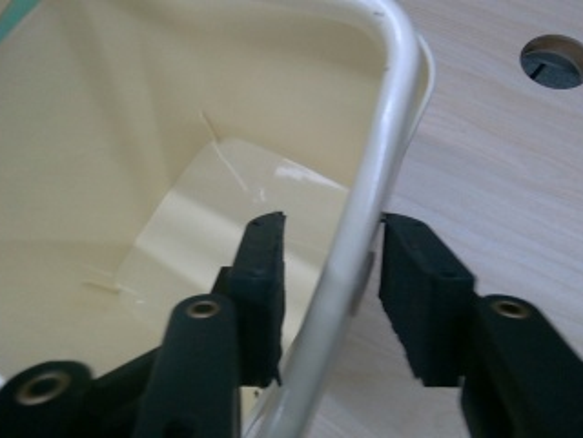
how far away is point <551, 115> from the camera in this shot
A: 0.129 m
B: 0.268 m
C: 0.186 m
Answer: B: 0.268 m
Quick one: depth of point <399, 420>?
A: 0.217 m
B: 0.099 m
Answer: A: 0.217 m
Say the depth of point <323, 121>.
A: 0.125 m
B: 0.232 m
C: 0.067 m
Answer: B: 0.232 m
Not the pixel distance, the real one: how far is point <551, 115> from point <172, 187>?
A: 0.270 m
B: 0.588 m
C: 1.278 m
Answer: A: 0.270 m
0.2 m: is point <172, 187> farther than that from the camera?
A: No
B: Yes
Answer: B: Yes
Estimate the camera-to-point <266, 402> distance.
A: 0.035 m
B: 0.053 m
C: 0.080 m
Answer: C: 0.080 m
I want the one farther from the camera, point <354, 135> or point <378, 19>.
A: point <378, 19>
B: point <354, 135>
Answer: B: point <354, 135>
